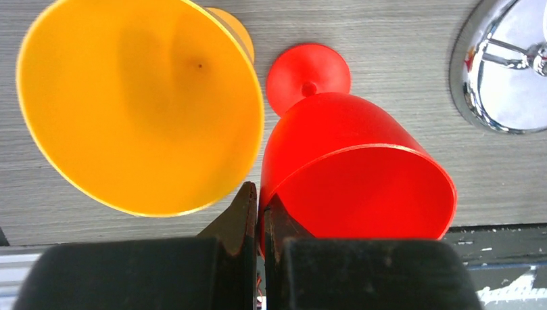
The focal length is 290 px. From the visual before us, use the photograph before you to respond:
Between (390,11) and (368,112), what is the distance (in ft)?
0.540

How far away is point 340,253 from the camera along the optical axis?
3.3 centimetres

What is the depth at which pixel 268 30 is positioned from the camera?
0.245 metres

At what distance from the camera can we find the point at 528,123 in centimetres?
27.6

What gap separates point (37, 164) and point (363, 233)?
0.312 m

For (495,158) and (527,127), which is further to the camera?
(495,158)

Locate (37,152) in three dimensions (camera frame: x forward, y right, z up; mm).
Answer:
(279, -230, 2)

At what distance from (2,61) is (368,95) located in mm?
320

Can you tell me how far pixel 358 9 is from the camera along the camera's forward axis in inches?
9.57

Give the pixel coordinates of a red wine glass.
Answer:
[348, 158]

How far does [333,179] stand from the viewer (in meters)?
0.178

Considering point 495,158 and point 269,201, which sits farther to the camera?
point 495,158

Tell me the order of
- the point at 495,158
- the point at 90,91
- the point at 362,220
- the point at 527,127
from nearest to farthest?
the point at 90,91 < the point at 362,220 < the point at 527,127 < the point at 495,158

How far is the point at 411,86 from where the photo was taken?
274mm

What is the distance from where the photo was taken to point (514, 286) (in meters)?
0.400

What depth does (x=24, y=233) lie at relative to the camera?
0.318 m

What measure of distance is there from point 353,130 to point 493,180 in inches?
12.00

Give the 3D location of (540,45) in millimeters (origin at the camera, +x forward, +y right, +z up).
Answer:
(244, 221, 90)

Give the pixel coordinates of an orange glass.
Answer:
(138, 103)
